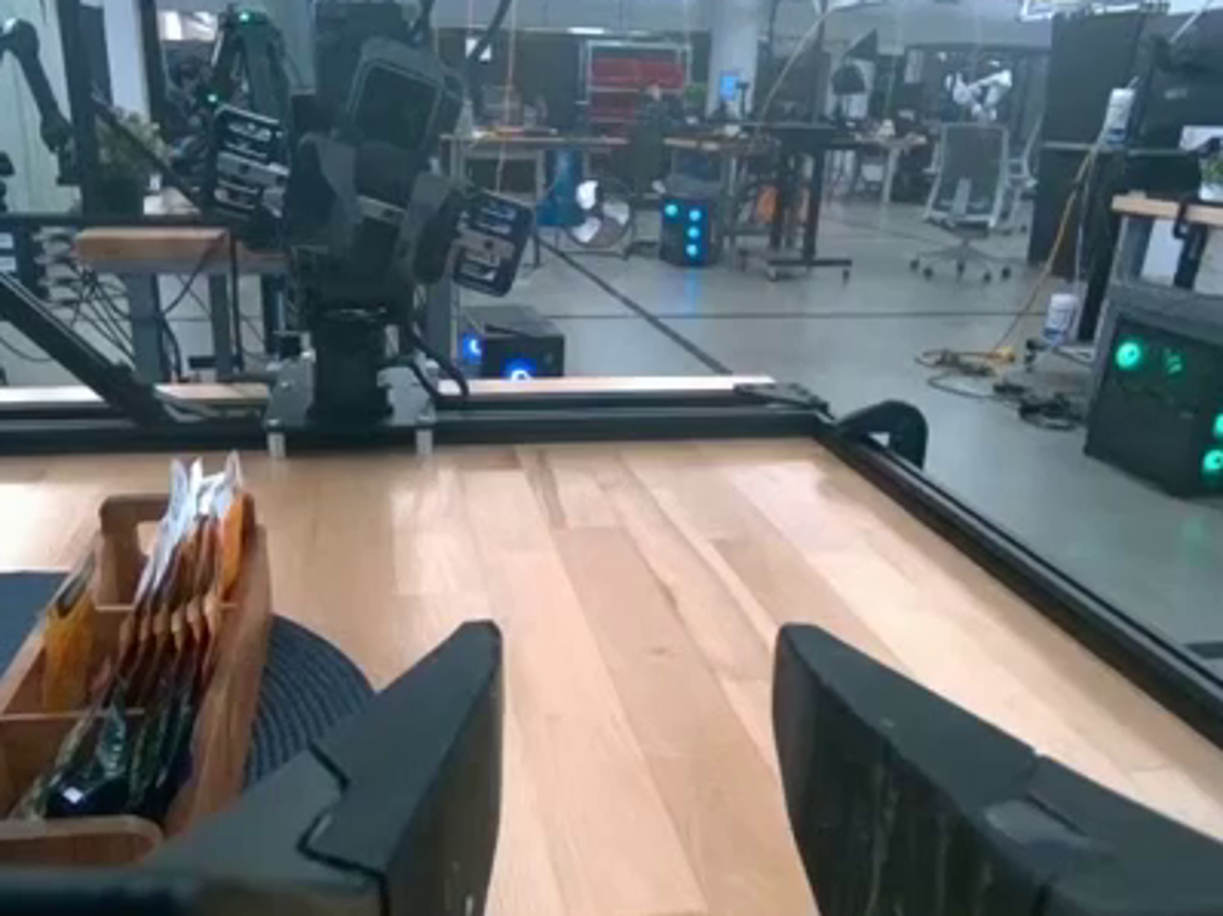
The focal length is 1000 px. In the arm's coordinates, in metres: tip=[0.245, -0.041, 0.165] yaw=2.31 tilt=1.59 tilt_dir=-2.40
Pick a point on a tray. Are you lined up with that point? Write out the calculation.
Tray: at (124, 700)
Where the gripper would land, going straight down: below the image
Offset right in the image ≈ -0.143 m
Offset up in the image ≈ 0.192 m
Image right, in the arm's axes = (cos(yaw), sin(yaw)) = (cos(2.31), sin(2.31)) = (-0.674, 0.739)
Image up, in the arm's axes = (-sin(yaw), cos(yaw)) = (-0.739, -0.674)
Move = offset right × image right + offset up × image up = -0.143 × (-0.674, 0.739) + 0.192 × (-0.739, -0.674) = (-0.046, -0.235) m
New position = tip + move = (0.245, -0.041) + (-0.046, -0.235) = (0.199, -0.276) m
Distance to move = √((-0.046)² + (-0.235)²) = 0.239 m
Lined up (within 0.02 m)? 0.239 ≥ 0.02, so no
